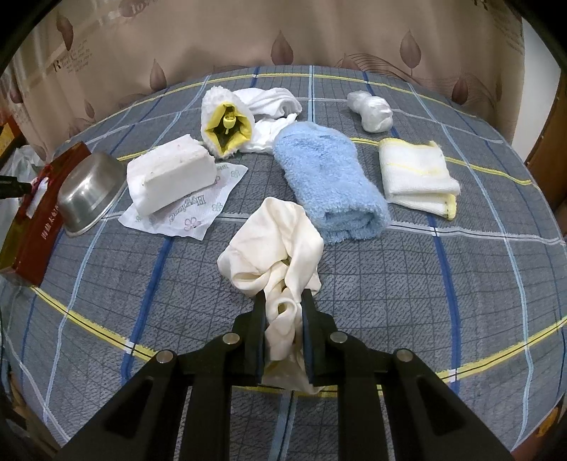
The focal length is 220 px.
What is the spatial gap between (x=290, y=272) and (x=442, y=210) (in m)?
0.139

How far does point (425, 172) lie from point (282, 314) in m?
0.158

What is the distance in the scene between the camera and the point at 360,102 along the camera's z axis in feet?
0.680

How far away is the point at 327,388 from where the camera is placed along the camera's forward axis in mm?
95

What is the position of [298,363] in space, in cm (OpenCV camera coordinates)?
(0.7, 5.5, 8.7)

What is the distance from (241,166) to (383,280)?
0.148 meters

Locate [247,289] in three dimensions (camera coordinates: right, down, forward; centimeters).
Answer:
(-1.8, 2.5, 10.7)

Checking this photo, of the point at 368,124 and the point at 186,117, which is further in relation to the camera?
the point at 186,117

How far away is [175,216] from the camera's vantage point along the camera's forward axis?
0.501 ft

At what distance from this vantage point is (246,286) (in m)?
0.107

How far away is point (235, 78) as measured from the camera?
0.326m

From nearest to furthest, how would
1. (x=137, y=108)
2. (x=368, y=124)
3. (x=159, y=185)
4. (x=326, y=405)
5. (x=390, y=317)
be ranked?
1. (x=326, y=405)
2. (x=390, y=317)
3. (x=159, y=185)
4. (x=368, y=124)
5. (x=137, y=108)

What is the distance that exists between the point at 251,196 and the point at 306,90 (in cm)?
23.7

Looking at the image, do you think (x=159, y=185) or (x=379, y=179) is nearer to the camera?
(x=159, y=185)

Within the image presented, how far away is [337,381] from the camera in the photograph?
0.205 feet

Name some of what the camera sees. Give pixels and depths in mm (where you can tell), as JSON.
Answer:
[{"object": "plaid bed cover", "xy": [425, 283], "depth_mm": 121}, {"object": "steel bowl", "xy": [88, 191]}, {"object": "red-sided tray", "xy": [32, 227]}, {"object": "cream cloth", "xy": [276, 248], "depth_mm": 110}, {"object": "curtain", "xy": [283, 32]}, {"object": "rolled blue towel", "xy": [333, 177], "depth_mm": 133}]

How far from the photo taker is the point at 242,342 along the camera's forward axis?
0.253 feet

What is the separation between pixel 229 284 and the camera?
132 millimetres
